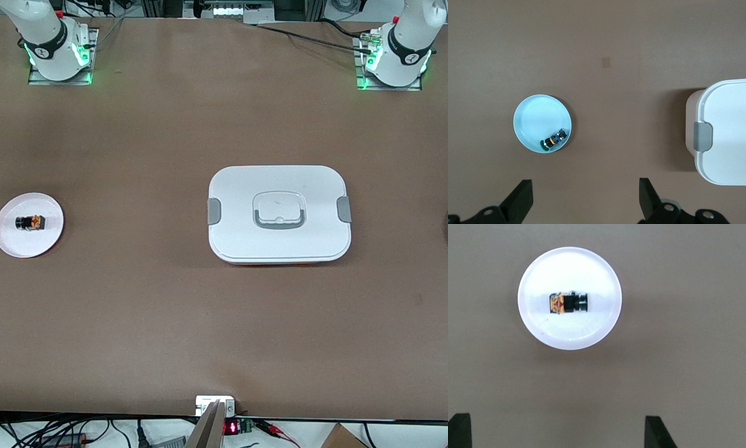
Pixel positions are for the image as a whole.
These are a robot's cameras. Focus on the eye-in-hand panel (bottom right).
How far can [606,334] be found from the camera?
22.37 inches

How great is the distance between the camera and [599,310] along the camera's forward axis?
0.546m

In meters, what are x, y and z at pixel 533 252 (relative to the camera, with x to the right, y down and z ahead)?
(-0.114, -0.150, 0.515)

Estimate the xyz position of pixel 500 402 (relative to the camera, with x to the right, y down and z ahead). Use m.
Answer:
(-0.194, 0.133, 0.594)

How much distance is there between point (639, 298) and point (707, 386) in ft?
0.752

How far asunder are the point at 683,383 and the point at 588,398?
192mm

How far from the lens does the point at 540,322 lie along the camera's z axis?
54.8 centimetres

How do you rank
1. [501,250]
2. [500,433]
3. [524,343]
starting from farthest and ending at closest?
[500,433]
[524,343]
[501,250]

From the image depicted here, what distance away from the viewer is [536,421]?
61.1cm

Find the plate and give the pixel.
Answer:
(571, 335)

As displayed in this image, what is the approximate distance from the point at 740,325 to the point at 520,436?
1.615 feet

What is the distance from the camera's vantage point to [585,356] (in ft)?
1.899

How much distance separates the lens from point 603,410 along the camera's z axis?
2.014 feet

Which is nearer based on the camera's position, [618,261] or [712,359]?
[618,261]

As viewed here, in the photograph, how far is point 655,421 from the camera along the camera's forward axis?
0.142 meters

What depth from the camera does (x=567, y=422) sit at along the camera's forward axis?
2.023 feet

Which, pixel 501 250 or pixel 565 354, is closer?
pixel 501 250

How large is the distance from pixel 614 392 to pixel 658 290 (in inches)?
8.58
